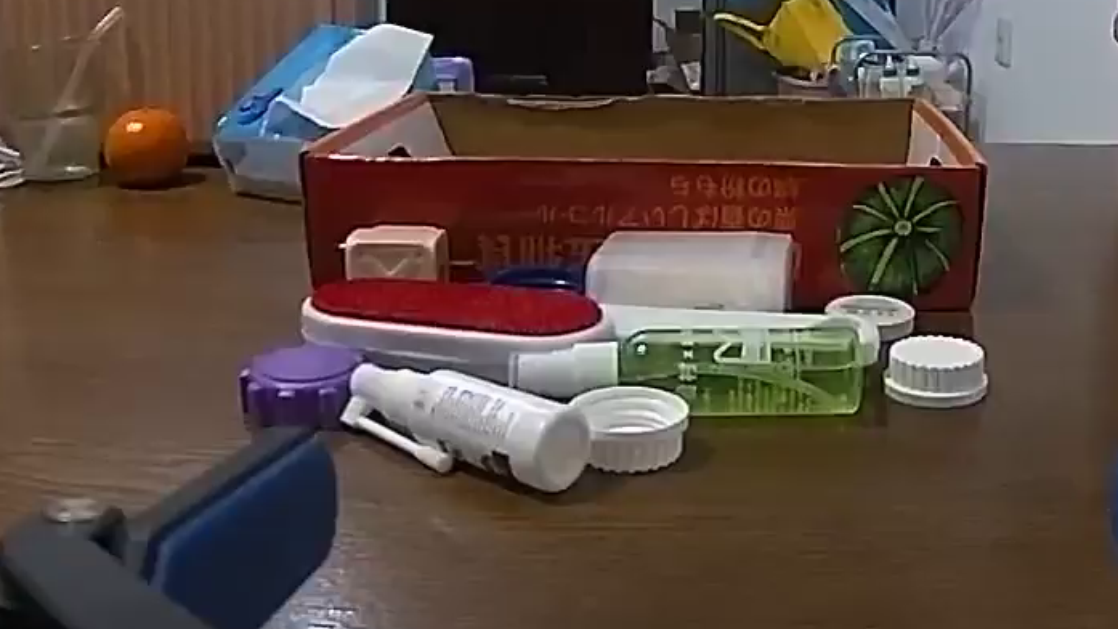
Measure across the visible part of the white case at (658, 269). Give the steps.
Physical size ≈ 8.4 cm
Endpoints: (586, 268), (791, 272)
Apparent size = √((791 - 586)² + (272 - 268)²) = 205 px
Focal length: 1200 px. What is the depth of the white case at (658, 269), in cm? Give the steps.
Depth = focal length × physical size / apparent size = 1200 × 8.4 / 205 = 49.2 cm
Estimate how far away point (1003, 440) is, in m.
0.406
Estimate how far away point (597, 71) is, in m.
4.939
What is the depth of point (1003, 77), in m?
2.264
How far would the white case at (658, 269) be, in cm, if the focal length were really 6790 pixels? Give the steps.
Depth = focal length × physical size / apparent size = 6790 × 8.4 / 205 = 278.2 cm
